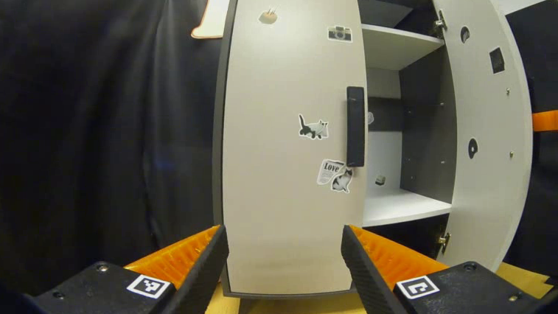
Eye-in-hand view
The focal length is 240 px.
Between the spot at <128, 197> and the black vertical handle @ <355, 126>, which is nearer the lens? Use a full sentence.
When the black vertical handle @ <355, 126> and the spot at <128, 197> are compared by distance to the camera, the closer is the black vertical handle @ <355, 126>.
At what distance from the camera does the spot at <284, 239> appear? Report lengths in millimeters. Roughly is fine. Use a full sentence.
The estimated depth of the spot at <284, 239> from the camera is 409 millimetres.
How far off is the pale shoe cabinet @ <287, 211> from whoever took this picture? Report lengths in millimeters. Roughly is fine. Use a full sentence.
The depth of the pale shoe cabinet @ <287, 211> is 403 millimetres.
